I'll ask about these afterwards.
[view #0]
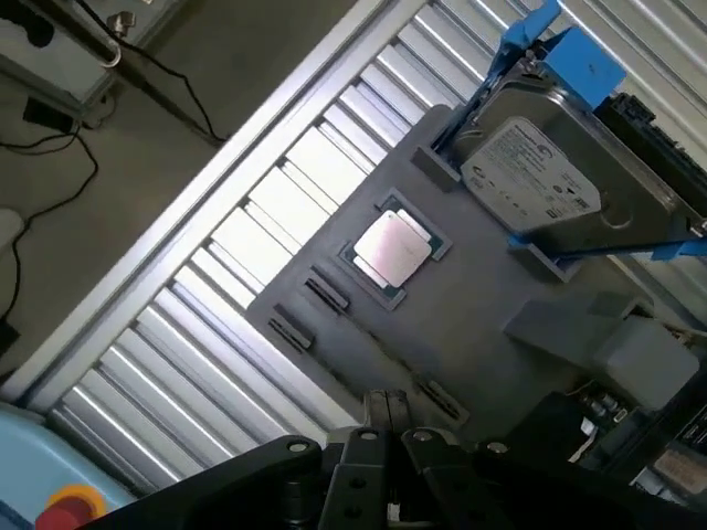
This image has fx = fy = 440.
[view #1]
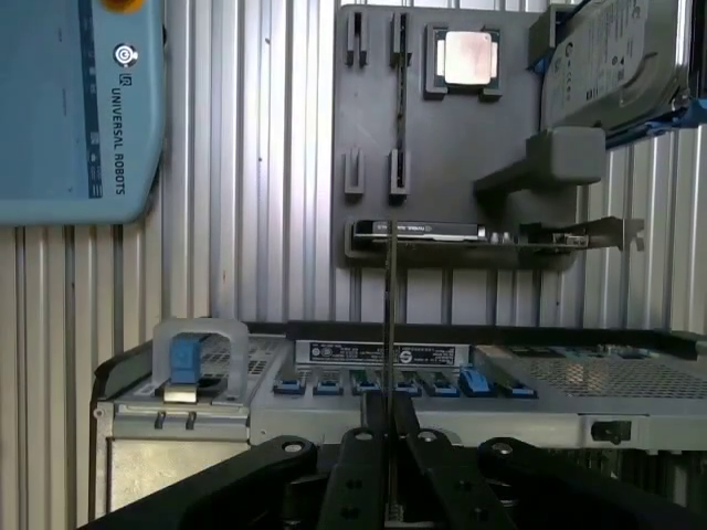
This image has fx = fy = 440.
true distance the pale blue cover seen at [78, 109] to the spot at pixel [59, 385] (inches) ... 8.9
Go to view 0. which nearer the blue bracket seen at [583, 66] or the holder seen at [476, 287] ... blue bracket
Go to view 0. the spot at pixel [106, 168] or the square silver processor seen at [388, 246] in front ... square silver processor seen at [388, 246]
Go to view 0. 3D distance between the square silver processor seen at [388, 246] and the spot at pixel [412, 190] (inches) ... 1.8
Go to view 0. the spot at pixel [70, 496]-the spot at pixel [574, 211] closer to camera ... spot at pixel [574, 211]
